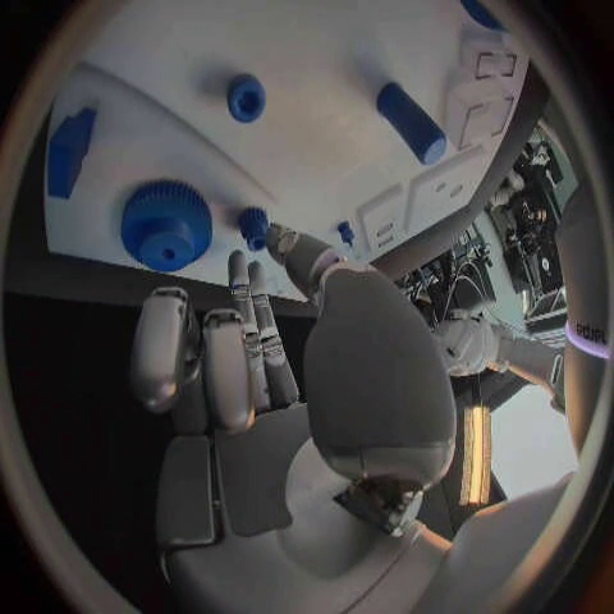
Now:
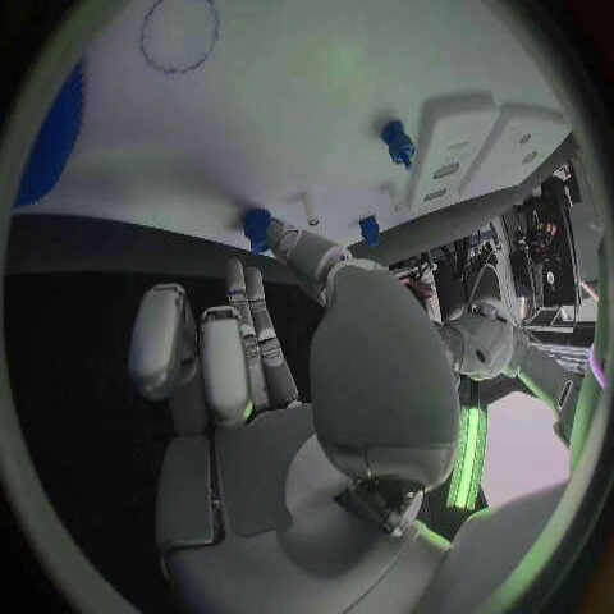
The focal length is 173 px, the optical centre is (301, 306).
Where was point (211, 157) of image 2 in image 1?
[255, 255]
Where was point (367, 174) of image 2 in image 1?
[335, 245]
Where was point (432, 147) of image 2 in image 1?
[368, 224]
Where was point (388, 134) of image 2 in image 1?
[339, 228]
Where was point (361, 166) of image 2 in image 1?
[330, 243]
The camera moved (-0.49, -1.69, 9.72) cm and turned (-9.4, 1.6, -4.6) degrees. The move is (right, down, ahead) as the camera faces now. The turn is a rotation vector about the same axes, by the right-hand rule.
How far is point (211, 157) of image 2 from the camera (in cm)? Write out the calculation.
In image 1: (255, 255)
Lens distortion: too large to triangulate
Estimated depth ~ 6.3 cm
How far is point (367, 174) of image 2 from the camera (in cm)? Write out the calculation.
In image 1: (335, 245)
Lens distortion: too large to triangulate
Estimated depth ~ 10.7 cm
